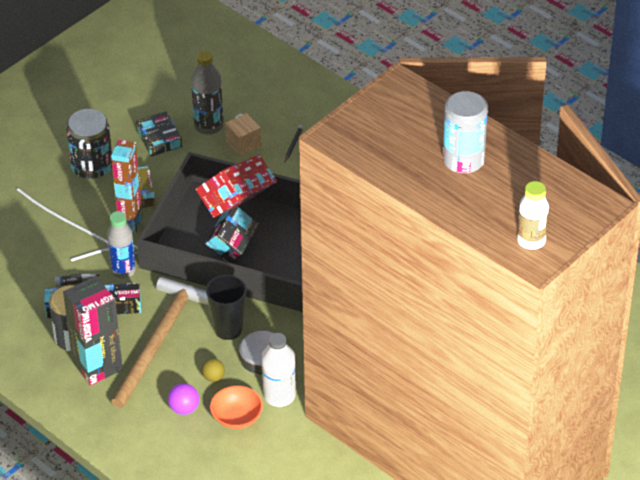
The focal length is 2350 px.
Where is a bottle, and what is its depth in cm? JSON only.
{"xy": [207, 95], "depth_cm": 470.3}
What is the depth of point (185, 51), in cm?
495.6
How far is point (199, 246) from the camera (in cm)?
456.2
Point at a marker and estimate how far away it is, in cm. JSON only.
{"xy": [73, 279], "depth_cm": 449.0}
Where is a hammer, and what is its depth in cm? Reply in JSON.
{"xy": [158, 333], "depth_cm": 437.9}
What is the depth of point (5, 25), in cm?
484.5
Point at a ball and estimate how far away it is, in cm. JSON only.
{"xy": [213, 370], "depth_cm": 430.0}
